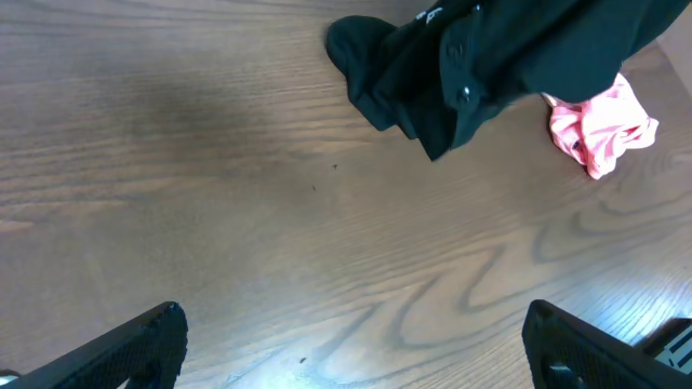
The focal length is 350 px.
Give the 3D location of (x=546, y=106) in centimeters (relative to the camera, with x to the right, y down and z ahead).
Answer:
(32.4, -14.5, 57.0)

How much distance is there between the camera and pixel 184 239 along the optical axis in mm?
342

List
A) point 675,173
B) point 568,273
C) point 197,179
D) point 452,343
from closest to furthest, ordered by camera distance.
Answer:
point 197,179 < point 452,343 < point 568,273 < point 675,173

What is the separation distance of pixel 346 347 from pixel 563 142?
449 millimetres

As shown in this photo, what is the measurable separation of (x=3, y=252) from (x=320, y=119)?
32.3 centimetres

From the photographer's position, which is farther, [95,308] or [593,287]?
[593,287]

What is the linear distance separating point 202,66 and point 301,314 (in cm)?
29.7

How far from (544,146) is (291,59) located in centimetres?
40.1

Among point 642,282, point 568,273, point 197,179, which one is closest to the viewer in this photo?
point 197,179

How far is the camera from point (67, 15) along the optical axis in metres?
0.365

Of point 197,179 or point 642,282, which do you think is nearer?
point 197,179

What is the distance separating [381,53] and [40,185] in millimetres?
378

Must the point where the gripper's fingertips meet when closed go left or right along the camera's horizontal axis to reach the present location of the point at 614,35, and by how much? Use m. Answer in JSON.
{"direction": "right", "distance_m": 0.185}

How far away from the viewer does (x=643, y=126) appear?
53.4 cm

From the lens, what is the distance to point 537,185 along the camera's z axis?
0.514 m

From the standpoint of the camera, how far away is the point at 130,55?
1.229 ft

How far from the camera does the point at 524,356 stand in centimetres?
42.7

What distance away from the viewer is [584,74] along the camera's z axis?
25.8 centimetres

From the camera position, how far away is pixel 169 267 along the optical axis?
0.331 m

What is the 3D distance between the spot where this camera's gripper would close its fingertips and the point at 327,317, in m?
0.286

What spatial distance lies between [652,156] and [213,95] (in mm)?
738

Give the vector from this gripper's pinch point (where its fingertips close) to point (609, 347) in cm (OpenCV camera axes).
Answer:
(5.1, -0.5, -2.9)

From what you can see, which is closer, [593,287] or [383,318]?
[383,318]

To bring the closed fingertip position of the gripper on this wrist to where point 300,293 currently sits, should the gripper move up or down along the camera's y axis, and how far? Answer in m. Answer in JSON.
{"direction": "down", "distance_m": 0.068}

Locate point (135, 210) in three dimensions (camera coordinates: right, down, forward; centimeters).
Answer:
(-20.5, 1.4, 33.5)

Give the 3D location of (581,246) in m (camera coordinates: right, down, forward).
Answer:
(0.340, 0.076, 0.508)

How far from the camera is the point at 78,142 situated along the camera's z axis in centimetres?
33.5
